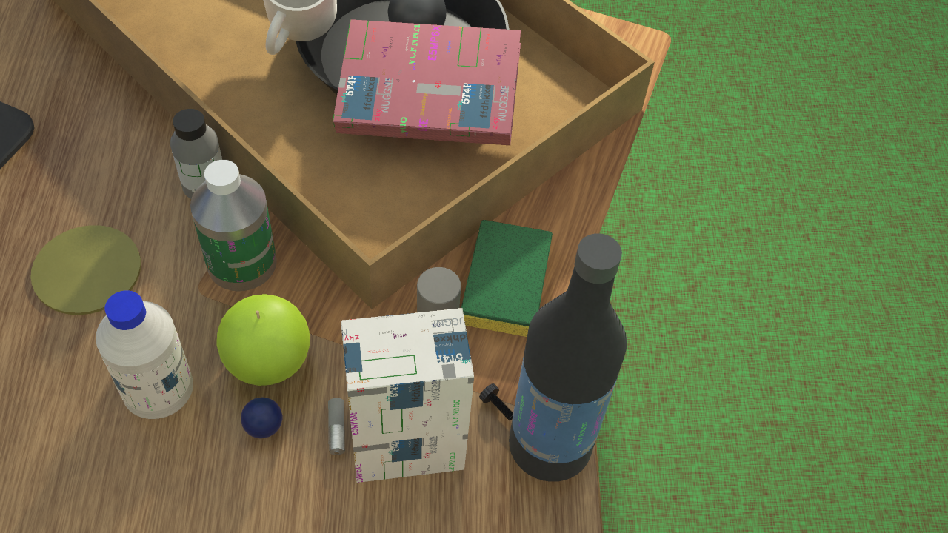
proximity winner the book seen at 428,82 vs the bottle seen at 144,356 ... The bottle.
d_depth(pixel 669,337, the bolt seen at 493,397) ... 101.3cm.
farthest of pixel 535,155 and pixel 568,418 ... Pixel 535,155.
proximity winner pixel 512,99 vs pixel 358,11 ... Pixel 512,99.
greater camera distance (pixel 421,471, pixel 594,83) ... Pixel 594,83.
